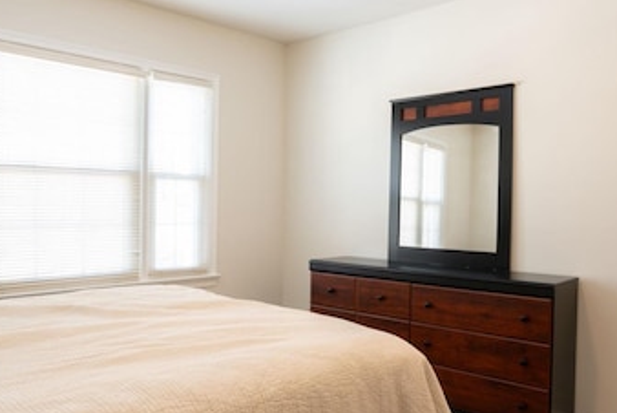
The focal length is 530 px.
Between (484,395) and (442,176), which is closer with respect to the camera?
(484,395)

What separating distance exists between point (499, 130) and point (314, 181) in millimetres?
1543

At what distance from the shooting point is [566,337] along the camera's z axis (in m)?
2.99

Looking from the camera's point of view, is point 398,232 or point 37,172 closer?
point 37,172

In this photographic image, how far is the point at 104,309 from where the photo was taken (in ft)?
7.25

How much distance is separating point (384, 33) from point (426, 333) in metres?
2.19

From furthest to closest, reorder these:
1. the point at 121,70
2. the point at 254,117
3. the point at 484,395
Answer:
the point at 254,117 → the point at 121,70 → the point at 484,395

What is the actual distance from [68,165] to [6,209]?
467 millimetres

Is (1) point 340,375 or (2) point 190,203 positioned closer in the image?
(1) point 340,375

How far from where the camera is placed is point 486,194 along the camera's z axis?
349 centimetres

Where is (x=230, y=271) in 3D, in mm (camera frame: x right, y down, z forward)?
(-636, 518, 4241)

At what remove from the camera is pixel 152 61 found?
3698 millimetres

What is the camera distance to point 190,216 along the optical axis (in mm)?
4001

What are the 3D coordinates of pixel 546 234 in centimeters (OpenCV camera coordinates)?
(139, 16, 328)

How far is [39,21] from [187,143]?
1.30 m

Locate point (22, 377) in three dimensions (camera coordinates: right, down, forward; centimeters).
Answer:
(-77, 46, 138)

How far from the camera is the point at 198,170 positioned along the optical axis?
4047mm

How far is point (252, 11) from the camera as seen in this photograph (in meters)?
3.84

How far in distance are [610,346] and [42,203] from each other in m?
3.38

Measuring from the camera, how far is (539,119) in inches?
130

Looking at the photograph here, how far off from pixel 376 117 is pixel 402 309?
4.90ft

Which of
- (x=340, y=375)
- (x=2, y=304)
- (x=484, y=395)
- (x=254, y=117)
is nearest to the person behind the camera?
(x=340, y=375)

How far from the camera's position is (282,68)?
4.65m
